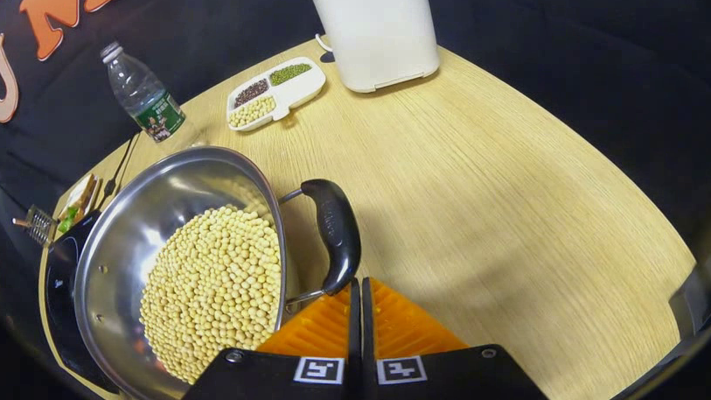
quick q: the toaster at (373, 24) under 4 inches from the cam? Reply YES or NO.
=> NO.
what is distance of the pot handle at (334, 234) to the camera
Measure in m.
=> 0.133 meters.
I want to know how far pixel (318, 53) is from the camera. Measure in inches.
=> 17.1 inches.
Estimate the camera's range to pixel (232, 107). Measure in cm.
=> 38.5 centimeters.
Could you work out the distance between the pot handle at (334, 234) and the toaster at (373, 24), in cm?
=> 23.2 centimeters.
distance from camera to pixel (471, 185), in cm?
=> 20.8 centimeters.
